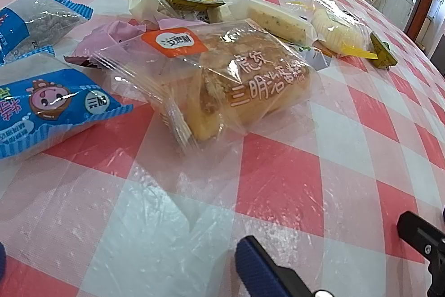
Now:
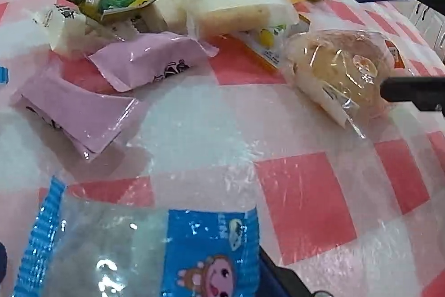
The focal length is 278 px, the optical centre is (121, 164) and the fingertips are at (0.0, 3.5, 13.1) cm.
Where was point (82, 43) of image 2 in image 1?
[153, 17]
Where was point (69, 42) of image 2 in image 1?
[144, 12]
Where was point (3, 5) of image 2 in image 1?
out of view
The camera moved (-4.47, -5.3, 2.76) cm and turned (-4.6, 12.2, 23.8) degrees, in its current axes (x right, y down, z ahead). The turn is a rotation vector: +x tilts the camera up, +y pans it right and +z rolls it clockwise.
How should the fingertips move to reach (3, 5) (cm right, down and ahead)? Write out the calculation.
Match in image 1: out of view, so can't triangulate
Estimated depth ≈ 24.2 cm
Right of the camera ≈ -12.6 cm
Down from the camera ≈ -16.9 cm
From the fingertips = (right, down, depth) − fingertips = (-12.6, -16.9, 24.2) − (0.0, 3.5, 13.1) = (-12.6, -20.4, 11.1) cm
If I closed now, would that point be between the fingertips? no
